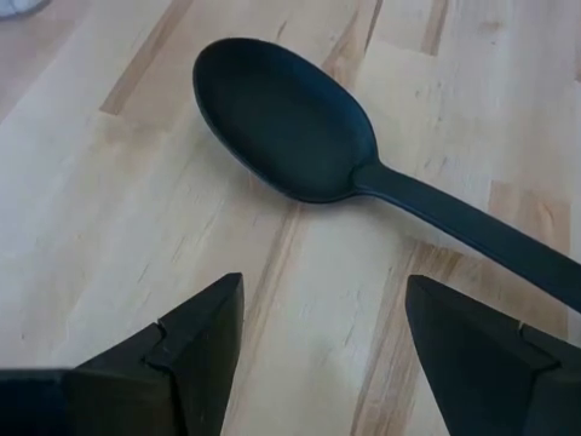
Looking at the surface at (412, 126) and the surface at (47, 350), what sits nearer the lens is the surface at (47, 350).
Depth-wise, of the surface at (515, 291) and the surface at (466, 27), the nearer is the surface at (515, 291).
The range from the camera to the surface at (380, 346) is 17.4 cm.
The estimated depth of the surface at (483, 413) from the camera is 7.1 cm.
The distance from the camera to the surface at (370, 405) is 16.4 cm.
